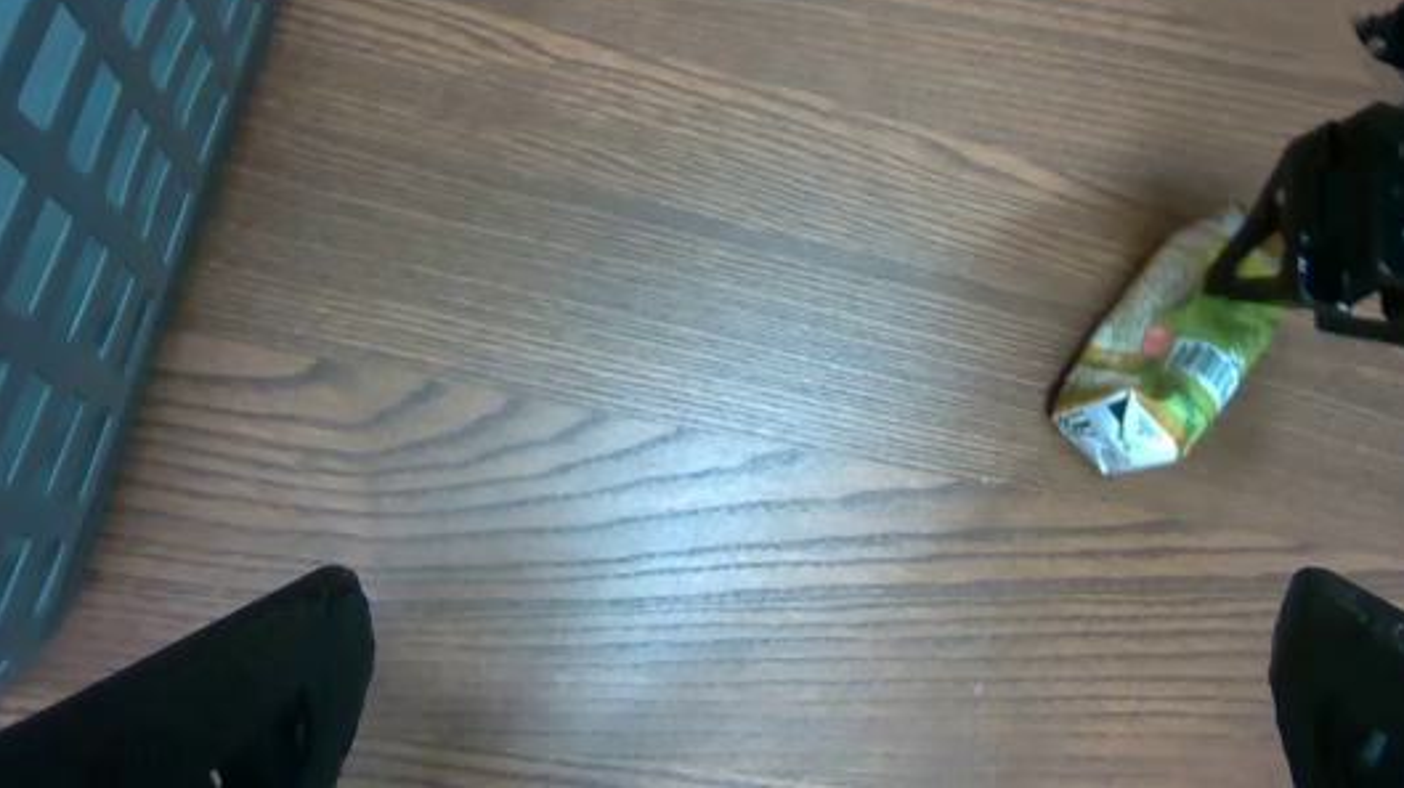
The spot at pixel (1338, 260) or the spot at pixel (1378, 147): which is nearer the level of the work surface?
spot at pixel (1338, 260)
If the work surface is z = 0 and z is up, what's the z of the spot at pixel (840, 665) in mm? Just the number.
0
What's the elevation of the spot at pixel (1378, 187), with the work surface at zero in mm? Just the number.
142
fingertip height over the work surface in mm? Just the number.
241
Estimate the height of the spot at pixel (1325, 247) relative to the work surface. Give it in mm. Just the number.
118
